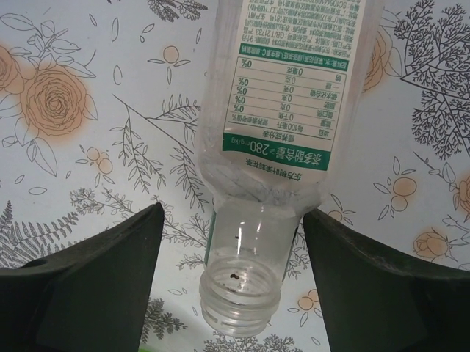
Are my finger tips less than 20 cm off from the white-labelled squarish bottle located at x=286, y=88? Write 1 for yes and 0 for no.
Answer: 1
